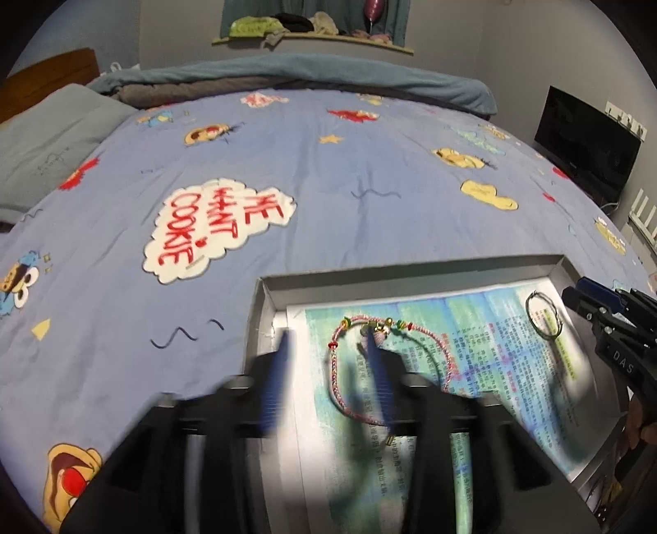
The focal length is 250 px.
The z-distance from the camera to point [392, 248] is twenty-two centimetres.
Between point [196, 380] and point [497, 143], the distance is eighty-six centimetres.
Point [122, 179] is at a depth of twenty-eight centimetres.
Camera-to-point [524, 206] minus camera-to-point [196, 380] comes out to eighteen centimetres.
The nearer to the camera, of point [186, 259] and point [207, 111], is point [186, 259].
